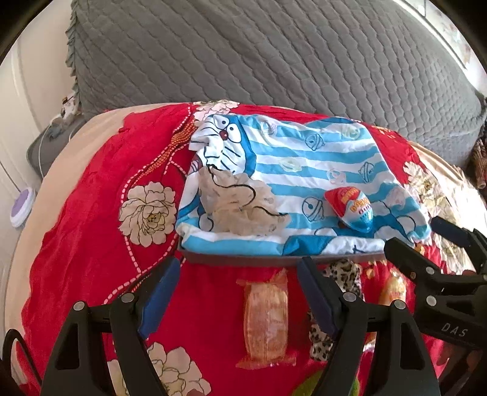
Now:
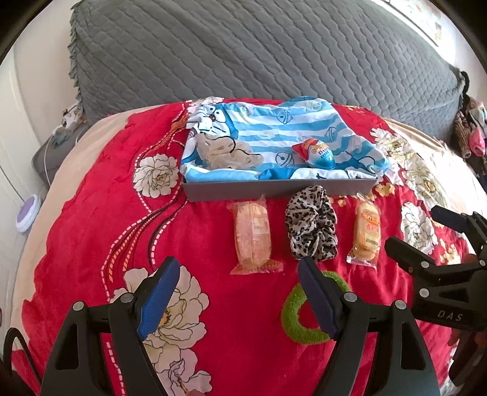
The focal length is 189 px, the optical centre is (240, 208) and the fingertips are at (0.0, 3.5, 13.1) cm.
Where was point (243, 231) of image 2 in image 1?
[256, 324]
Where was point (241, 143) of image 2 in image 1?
[261, 189]
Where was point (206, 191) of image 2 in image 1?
[210, 259]
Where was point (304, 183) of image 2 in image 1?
[337, 258]
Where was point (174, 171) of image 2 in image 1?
[171, 210]
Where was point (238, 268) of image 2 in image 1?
[245, 359]
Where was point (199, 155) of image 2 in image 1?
[203, 205]
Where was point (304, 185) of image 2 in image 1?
[336, 259]
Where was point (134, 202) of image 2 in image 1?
[119, 253]
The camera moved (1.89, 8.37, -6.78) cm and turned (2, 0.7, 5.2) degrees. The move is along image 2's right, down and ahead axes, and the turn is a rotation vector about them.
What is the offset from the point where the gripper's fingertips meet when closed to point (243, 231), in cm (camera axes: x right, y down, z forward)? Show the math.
In image 1: (256, 324)
Lens distortion: too large to triangulate
Depth ≈ 21.1 cm
Right of the camera = (x - centre x) * depth / focal length = (243 - 240) * 21.1 / 189 = 0.3 cm
Down from the camera = (y - centre y) * depth / focal length = (231 - 208) * 21.1 / 189 = 2.6 cm
Offset = (right, down, depth) - fingertips = (0.3, 2.6, 21.1) - (0.0, 3.5, 13.1) = (0.3, -0.9, 8.0) cm
Would the fingertips close on that exact spot? no
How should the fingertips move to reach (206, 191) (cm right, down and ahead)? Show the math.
In image 1: (210, 259)
Lens distortion: small
With the camera's turn undone = (210, 259) rotated by (-2, -0.7, -5.2) degrees = (212, 269)
Disparity in y = 269 - 191 = 78 px
Pixels from centre = 269 - 208 = 61 px
Depth = (focal length * move down - pixels from centre * move ahead) / disparity = (189 * 8.37 - 61 * (-6.78)) / 78 = (1581.93 - (-413.58)) / 78 = 1995.51 / 78 = 25.6 cm
Right of the camera = (x - centre x) * depth / focal length = (206 - 240) * 25.6 / 189 = -4.6 cm
Down from the camera = (y - centre y) * depth / focal length = (191 - 208) * 25.6 / 189 = -2.3 cm
Offset = (right, down, depth) - fingertips = (-4.6, -2.3, 25.6) - (0.0, 3.5, 13.1) = (-4.6, -5.8, 12.5) cm
Would the fingertips close on that exact spot? no
